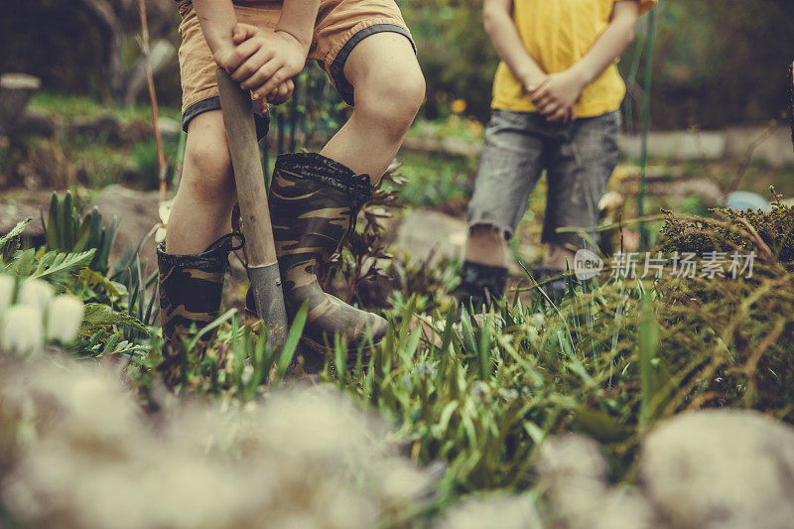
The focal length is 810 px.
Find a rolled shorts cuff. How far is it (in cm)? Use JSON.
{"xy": [348, 48], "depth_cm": 106.9}
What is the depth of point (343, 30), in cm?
108.0
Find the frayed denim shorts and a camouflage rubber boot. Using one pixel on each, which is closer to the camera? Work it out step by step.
Frayed denim shorts: pixel (564, 169), depth ≈ 145.1 cm
Camouflage rubber boot: pixel (313, 242), depth ≈ 104.7 cm
Comparison: 104.7 < 145.1
Closer: camouflage rubber boot
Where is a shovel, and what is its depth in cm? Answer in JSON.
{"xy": [254, 207], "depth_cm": 98.8}
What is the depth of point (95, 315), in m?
0.961
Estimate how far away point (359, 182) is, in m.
1.055
